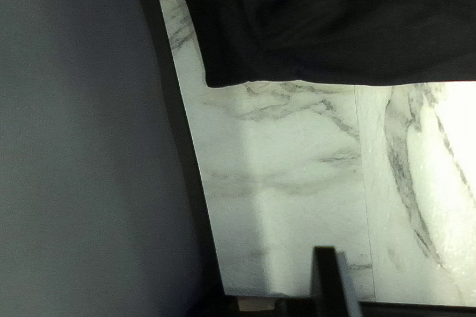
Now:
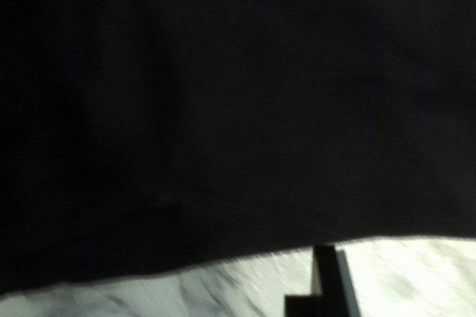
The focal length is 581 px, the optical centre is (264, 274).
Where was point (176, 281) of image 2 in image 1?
[387, 93]
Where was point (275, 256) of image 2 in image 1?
[475, 84]
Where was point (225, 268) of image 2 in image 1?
[431, 87]
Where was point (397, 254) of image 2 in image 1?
out of view
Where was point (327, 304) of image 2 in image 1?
on the gripper
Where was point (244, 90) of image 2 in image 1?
out of view
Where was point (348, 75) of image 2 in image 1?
out of view
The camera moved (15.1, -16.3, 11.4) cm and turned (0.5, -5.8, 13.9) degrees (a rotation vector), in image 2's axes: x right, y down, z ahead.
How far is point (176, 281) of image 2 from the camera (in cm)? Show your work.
In image 1: (387, 93)
Lens distortion: small
Corrected for the turn = (387, 93) rotated by (-0.5, 5.8, -13.9) degrees = (401, 63)
Parallax in x = 401 - 176 = 225 px
Pixels from centre = 401 - 264 = 137 px
Depth = (focal length × move right - pixels from centre × move ahead) / parallax = (581 × 15.1 - 137 × 11.4) / 225 = (8773.1 - 1561.8) / 225 = 7211.3 / 225 = 32.1 cm
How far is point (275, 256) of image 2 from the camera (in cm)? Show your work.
In image 1: (475, 84)
Lens distortion: small
Corrected for the turn = (475, 84) rotated by (-0.5, 5.8, -13.9) degrees = (489, 28)
Parallax in y = 28 - 256 = -228 px
Pixels from centre = 28 - 274 = -246 px
Depth = (focal length × move down - pixels from centre × move ahead) / parallax = (581 × (-16.3) - (-246) × 11.4) / (-228) = (-9470.3 - (-2804.4)) / (-228) = -6665.9 / (-228) = 29.2 cm
